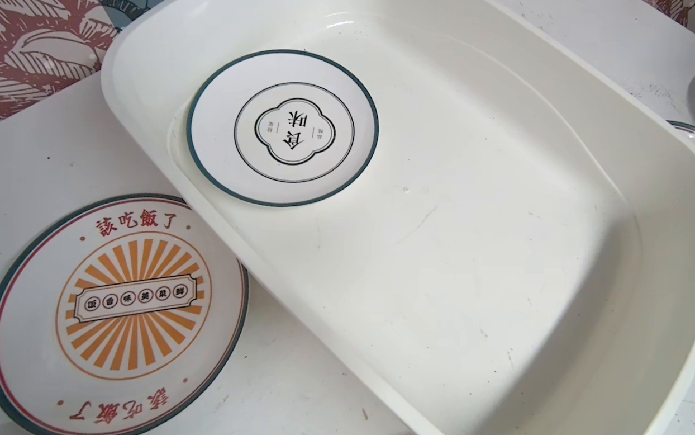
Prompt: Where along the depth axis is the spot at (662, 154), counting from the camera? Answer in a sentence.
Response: Seen from the camera, the spot at (662, 154) lies at a depth of 312 millimeters.

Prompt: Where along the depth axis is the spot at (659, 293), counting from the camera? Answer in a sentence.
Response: Seen from the camera, the spot at (659, 293) lies at a depth of 286 millimeters.

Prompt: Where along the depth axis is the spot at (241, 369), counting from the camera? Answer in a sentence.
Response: Seen from the camera, the spot at (241, 369) lies at a depth of 294 millimeters.

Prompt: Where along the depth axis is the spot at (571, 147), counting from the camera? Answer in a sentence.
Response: Seen from the camera, the spot at (571, 147) lies at a depth of 372 millimeters.

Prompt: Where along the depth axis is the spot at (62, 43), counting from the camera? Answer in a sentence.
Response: Seen from the camera, the spot at (62, 43) lies at a depth of 404 millimeters.

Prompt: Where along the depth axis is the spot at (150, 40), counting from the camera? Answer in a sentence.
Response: Seen from the camera, the spot at (150, 40) lies at a depth of 331 millimeters.

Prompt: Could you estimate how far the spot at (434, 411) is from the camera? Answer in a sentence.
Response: The depth of the spot at (434, 411) is 280 millimeters.

